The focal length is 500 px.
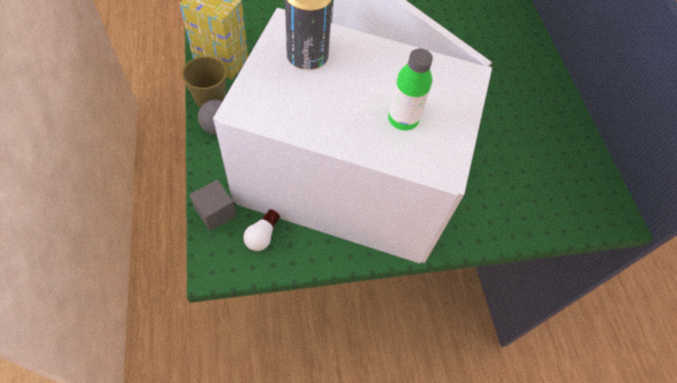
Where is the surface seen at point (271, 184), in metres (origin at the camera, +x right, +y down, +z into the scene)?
(-0.108, -0.011, 0.814)

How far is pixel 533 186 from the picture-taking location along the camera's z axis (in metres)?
0.985

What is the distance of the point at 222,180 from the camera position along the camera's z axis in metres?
0.942

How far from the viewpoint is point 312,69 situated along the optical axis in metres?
0.765

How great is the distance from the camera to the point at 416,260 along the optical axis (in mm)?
880

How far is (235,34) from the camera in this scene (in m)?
0.998

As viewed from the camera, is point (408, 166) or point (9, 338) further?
point (9, 338)

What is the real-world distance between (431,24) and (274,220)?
42.9cm

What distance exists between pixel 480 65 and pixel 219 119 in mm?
418

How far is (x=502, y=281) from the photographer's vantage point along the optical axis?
1.596 meters

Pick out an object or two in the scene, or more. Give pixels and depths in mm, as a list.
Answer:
- cup (205, 77): 1025 mm
- bottle (411, 91): 652 mm
- bulb (261, 231): 846 mm
- block (213, 205): 854 mm

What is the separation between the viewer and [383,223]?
804 millimetres

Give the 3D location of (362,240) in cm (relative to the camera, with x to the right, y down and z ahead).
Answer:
(4.1, 8.6, 88.1)

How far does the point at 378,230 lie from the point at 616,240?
46.7 cm

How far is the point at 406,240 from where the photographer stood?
0.829 meters

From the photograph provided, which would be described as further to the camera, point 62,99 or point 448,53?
point 62,99

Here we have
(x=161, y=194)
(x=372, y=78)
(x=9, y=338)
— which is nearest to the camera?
(x=372, y=78)

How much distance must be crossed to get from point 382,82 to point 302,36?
14.3 cm
